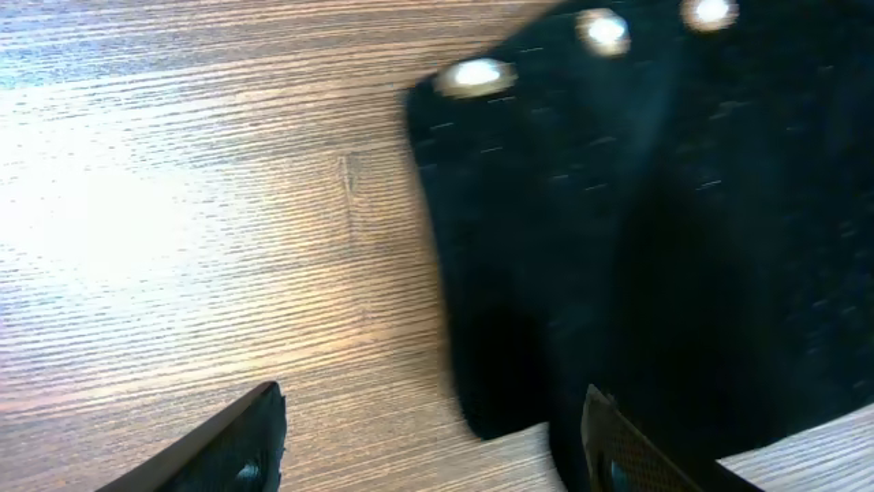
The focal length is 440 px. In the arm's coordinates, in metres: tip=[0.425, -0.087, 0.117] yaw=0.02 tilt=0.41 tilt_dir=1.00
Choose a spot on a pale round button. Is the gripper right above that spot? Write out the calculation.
Pale round button: at (602, 28)
Spot straight below the gripper: (374, 285)
Gap right in the picture: about 0.119 m
Gap up in the picture: about 0.132 m
Picture right, in the arm's axes = (cos(yaw), sin(yaw)) = (cos(0.02), sin(0.02)) = (1.000, 0.020)
Picture up, in the arm's axes = (-sin(yaw), cos(yaw)) = (-0.020, 1.000)
Move = gap right * picture right + gap up * picture up = 0.119 * (1.000, 0.020) + 0.132 * (-0.020, 1.000) = (0.116, 0.134) m
Target = tip + move = (0.425, -0.087) + (0.116, 0.134) = (0.541, 0.047) m
Length of the move = sqrt(0.116^2 + 0.134^2) = 0.177 m
Lined up (within 0.02 m)? 0.177 >= 0.02, so no
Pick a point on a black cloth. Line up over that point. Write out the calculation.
Black cloth: at (647, 185)
Spot straight below the gripper: (374, 285)
Gap right in the picture: about 0.152 m
Gap up in the picture: about 0.051 m
Picture right, in the arm's axes = (cos(yaw), sin(yaw)) = (cos(0.02), sin(0.02)) = (1.000, 0.020)
Picture up, in the arm's axes = (-sin(yaw), cos(yaw)) = (-0.020, 1.000)
Move = gap right * picture right + gap up * picture up = 0.152 * (1.000, 0.020) + 0.051 * (-0.020, 1.000) = (0.151, 0.054) m
Target = tip + move = (0.425, -0.087) + (0.151, 0.054) = (0.576, -0.033) m
Length of the move = sqrt(0.151^2 + 0.054^2) = 0.160 m
Lined up before the move (within 0.02 m)? 0.160 >= 0.02, so no
